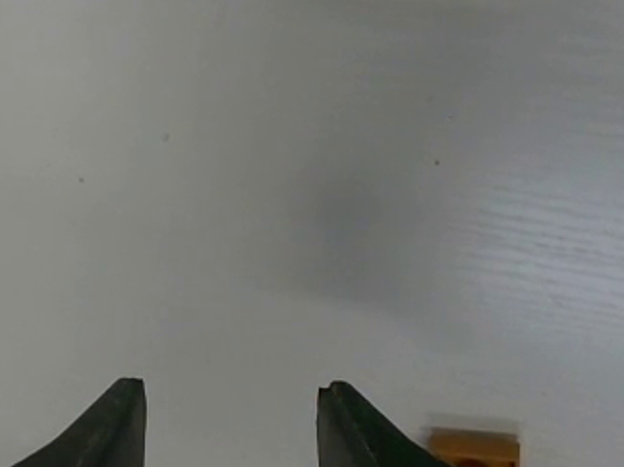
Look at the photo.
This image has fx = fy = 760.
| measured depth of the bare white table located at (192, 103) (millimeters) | 253 |
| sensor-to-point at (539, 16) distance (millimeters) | 216 |
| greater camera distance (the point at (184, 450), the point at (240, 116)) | point at (184, 450) |
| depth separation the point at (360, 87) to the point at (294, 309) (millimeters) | 39 |
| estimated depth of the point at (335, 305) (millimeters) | 271 |
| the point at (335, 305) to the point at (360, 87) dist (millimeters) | 78 |
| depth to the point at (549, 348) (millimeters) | 255 |
